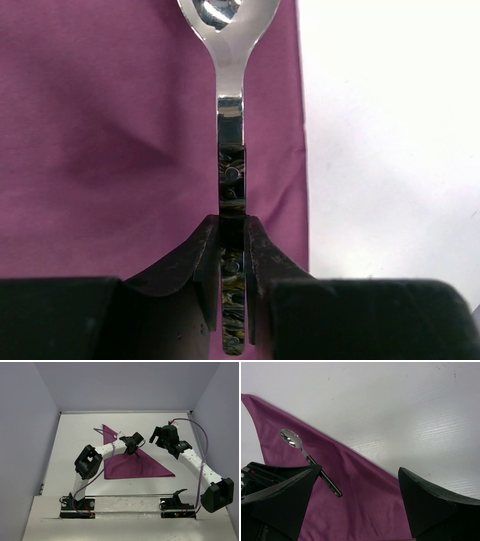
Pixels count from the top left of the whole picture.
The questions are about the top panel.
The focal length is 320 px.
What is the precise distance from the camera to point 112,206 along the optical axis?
164 mm

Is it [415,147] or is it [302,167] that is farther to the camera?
[415,147]

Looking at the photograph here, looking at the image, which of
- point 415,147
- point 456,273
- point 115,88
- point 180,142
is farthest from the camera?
point 456,273

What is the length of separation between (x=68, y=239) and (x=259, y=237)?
0.352 feet

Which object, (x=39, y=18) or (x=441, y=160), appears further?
(x=441, y=160)

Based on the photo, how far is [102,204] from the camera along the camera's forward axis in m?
0.161

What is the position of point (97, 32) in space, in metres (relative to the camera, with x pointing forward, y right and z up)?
(0.131, -0.059, 0.061)

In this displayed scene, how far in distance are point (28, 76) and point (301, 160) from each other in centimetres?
14.9

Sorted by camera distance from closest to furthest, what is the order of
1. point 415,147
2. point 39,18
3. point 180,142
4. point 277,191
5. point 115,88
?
point 39,18
point 115,88
point 180,142
point 277,191
point 415,147

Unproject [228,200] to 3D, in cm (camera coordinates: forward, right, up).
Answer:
(13.6, -0.5, -0.9)

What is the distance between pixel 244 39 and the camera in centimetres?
12.3

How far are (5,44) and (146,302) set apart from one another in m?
0.130

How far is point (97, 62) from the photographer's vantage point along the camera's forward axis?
0.136 meters

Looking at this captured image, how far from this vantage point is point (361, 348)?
29 millimetres

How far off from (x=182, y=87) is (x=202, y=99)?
12mm

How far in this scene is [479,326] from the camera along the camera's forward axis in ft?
1.563

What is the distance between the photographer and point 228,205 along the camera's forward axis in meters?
0.137

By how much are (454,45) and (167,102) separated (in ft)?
0.683

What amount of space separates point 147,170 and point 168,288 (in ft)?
0.348

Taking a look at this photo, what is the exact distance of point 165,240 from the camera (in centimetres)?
18.5

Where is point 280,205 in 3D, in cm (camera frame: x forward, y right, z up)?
(21.0, 2.7, -1.7)

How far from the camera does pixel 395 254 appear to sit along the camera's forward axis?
300 millimetres

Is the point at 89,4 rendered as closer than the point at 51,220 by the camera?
Yes
